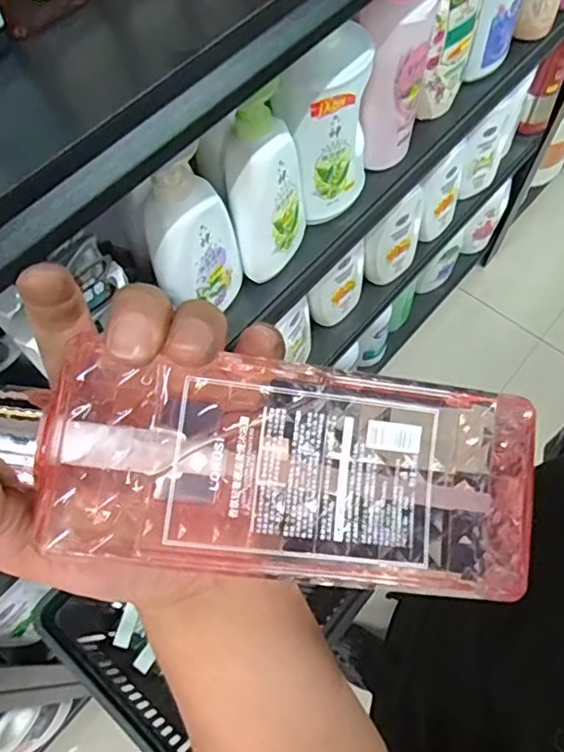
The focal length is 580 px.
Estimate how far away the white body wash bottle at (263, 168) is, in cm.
62.6
